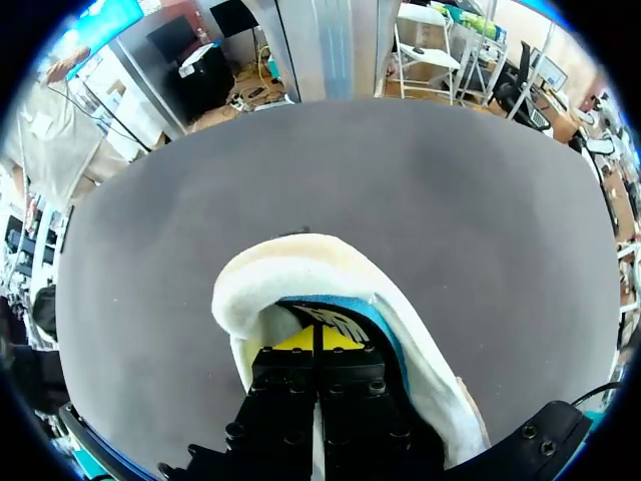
1. Estimate the camera's range to the surface at [241, 145]. Answer in cm.
Roughly 22.5 centimeters.
2. Looking at this photo, what's the depth of the surface at [451, 168] in cm?
Roughly 18.5 centimeters.
3. For the log: distance between the surface at [310, 227] and the surface at [451, 168] in cm?
Roughly 16.4 centimeters.
4. Let me know the depth of the surface at [229, 362]. Answer in cm.
Roughly 15.7 centimeters.
5. Estimate how far from the lens the surface at [169, 223] is. Answer in cm.
Roughly 20.6 centimeters.
